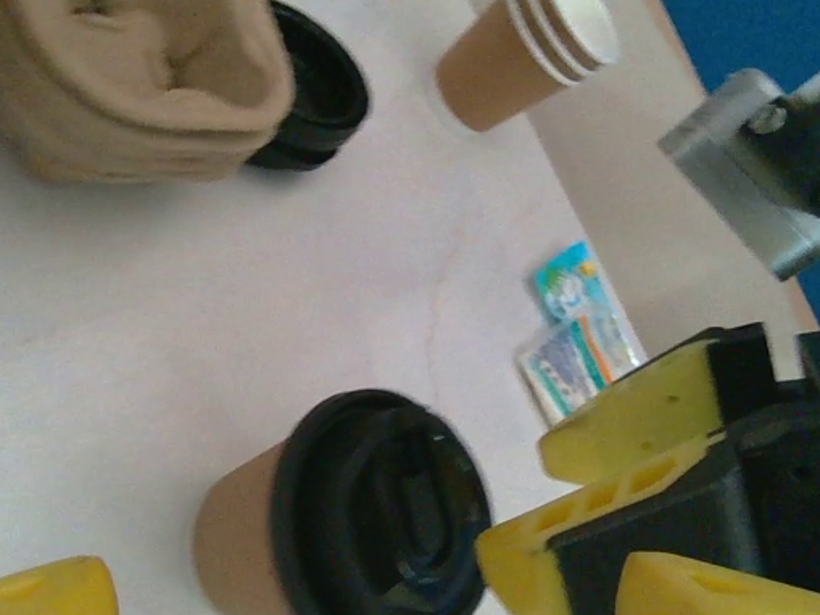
If someone denied that the cup is nearer the camera than the black lid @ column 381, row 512, would they be right or wrong?
A. wrong
B. right
B. right
If the only one of the black lid and the cup left unmoved is the one nearest the lens, is the black lid left unmoved?
A. yes
B. no
A. yes
Suppose the cup is rotated so it points at the black lid. Does it then point left or right in the camera's view?
A. left
B. right
A. left
If you scatter-plot the objects' pixel coordinates on matplotlib's default y-up axes without inverting them, which of the black lid or the cup is plotted lower?
A. the cup
B. the black lid
A. the cup
Cropping in from just one edge, from which edge, bottom or top, would the cup survive longer than the black lid?
A. top
B. bottom
B. bottom
Does the cup lie within pixel columns 0 to width / 2?
A. yes
B. no
B. no
